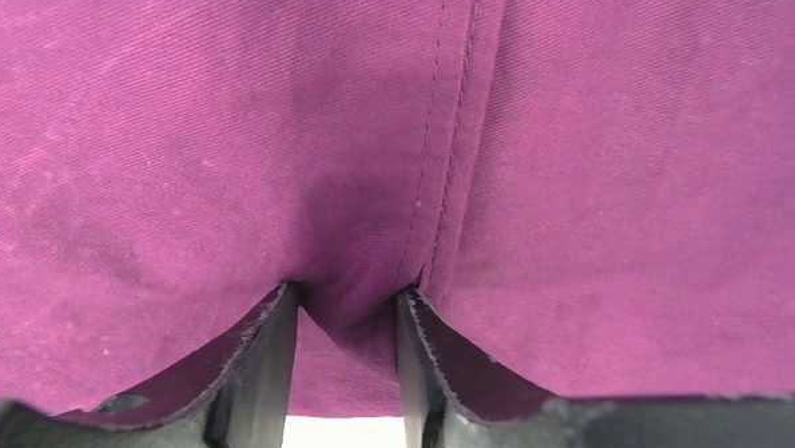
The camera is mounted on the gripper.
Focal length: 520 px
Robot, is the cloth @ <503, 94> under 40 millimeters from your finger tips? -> no
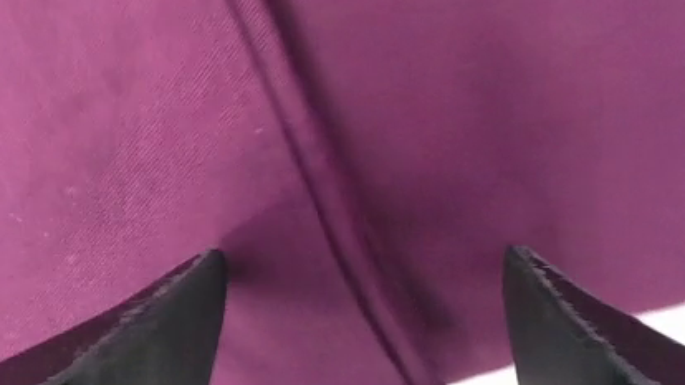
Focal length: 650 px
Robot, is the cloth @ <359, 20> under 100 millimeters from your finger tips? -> yes
